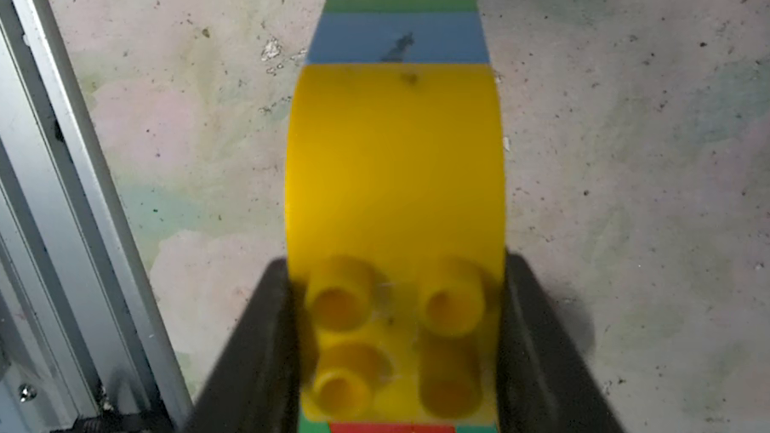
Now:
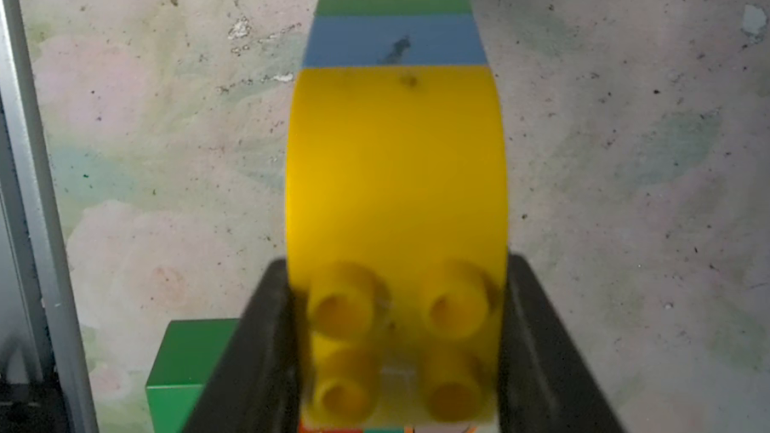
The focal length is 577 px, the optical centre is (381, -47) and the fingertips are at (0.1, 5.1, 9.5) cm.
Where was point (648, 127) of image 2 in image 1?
[701, 82]
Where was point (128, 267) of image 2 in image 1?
[208, 292]
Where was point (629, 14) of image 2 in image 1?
out of view
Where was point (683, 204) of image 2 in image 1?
[755, 157]
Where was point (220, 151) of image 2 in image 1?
[274, 170]
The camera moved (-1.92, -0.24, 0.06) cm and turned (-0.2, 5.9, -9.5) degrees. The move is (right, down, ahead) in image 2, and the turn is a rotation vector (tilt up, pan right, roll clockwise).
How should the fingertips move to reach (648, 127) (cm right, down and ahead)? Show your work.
Same point in image 1: (701, 82)
Lens distortion: small
Corrected for the turn = (701, 82) rotated by (0.2, -5.9, 9.5) degrees = (604, 118)
Parallax in x = 604 - 648 = -44 px
Pixels from centre = 604 - 381 = 223 px
Depth = (focal length * move right - pixels from centre * move ahead) / parallax = (577 * (-1.92) - 223 * 0.06) / (-44) = (-1107.84 - 13.38) / (-44) = -1121.22 / (-44) = 25.5 cm
Right of the camera ~ 11.8 cm
Down from the camera ~ 7.1 cm
From the fingertips = (right, down, depth) - fingertips = (11.8, 7.1, 25.5) - (0.1, 5.1, 9.5) = (11.7, 2.0, 16.0) cm
Would closing now pinch that exact spot? no
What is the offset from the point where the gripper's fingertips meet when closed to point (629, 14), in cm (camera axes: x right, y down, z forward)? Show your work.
Same point in image 1: out of view, so can't triangulate
Depth by eye ~ 24.2 cm
Right of the camera ~ 10.4 cm
Down from the camera ~ 2.4 cm
From the fingertips = (right, down, depth) - fingertips = (10.4, 2.4, 24.2) - (0.1, 5.1, 9.5) = (10.3, -2.7, 14.7) cm
Would closing now pinch that exact spot? no
